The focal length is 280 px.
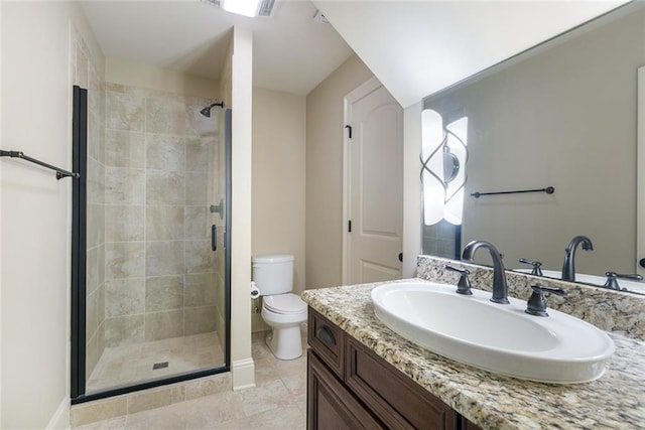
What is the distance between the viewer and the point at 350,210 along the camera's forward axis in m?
2.23

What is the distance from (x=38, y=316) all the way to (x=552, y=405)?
5.70ft

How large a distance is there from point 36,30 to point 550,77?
1.97 m

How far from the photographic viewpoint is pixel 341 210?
229 cm

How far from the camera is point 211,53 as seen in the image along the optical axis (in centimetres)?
218

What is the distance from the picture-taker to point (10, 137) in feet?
3.38

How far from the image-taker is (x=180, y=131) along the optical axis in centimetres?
250

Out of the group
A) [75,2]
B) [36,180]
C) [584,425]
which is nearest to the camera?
[584,425]

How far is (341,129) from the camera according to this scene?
230 centimetres

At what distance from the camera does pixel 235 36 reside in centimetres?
184

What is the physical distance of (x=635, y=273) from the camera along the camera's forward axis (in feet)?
2.39

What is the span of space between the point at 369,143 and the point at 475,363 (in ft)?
5.50

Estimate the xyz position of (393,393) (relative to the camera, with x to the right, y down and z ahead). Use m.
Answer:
(0.16, 0.40, 0.64)

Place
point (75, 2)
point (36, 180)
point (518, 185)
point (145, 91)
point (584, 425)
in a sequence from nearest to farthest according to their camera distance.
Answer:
point (584, 425) < point (518, 185) < point (36, 180) < point (75, 2) < point (145, 91)

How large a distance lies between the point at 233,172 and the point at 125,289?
146 centimetres

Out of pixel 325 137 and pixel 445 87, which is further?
pixel 325 137

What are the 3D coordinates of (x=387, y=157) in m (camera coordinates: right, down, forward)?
(0.42, -0.37, 1.86)

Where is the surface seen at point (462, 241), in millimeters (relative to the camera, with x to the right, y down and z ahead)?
(582, 109, 1187)

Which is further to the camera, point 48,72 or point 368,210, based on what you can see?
point 368,210

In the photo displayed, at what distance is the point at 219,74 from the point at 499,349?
2.76 m

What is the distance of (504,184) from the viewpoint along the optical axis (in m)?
1.04

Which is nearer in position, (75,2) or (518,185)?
(518,185)

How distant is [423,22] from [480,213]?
0.75 metres
